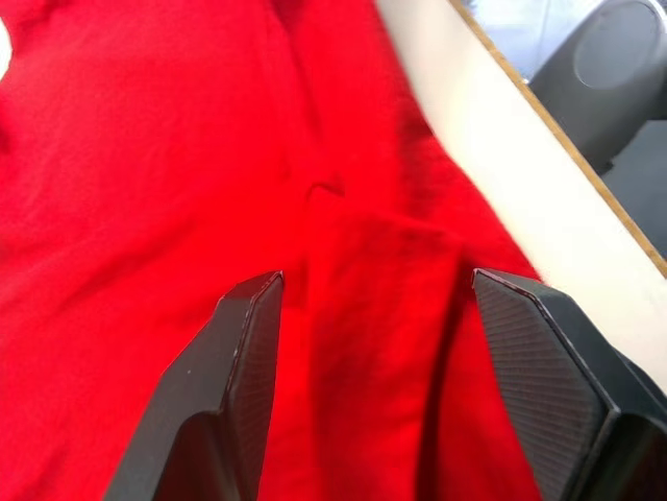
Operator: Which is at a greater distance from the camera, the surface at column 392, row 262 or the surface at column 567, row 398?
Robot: the surface at column 392, row 262
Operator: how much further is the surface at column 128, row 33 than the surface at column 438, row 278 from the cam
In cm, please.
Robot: 14.4 centimetres
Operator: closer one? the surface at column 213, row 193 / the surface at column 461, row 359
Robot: the surface at column 461, row 359
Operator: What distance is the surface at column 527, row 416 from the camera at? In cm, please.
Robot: 7.5 centimetres
